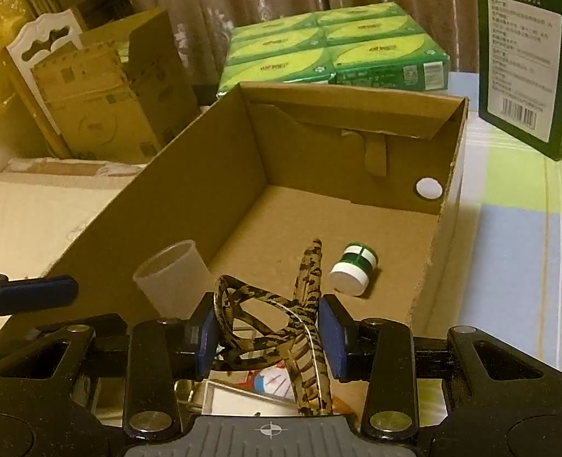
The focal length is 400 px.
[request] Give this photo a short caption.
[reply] Gripper holding a patterned item over a cardboard box
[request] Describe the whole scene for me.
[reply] A black gripper with blue-grey fingertips holds a brown and black patterned item over an open cardboard box. Inside the box are a translucent cup, a small green and white container and a few other things. Green packages are stacked behind it, with another cardboard box at the back left and a pale checked cloth on the right.
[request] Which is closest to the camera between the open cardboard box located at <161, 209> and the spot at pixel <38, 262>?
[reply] the open cardboard box located at <161, 209>
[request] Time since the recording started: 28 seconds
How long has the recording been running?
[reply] The recording has been running for 28 seconds.
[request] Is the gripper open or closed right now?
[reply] The gripper is partly closed, with its fingers around a brown and black patterned item.
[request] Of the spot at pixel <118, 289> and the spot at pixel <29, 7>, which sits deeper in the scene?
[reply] the spot at pixel <29, 7>
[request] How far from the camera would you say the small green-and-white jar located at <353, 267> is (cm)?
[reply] around 31.5 centimeters
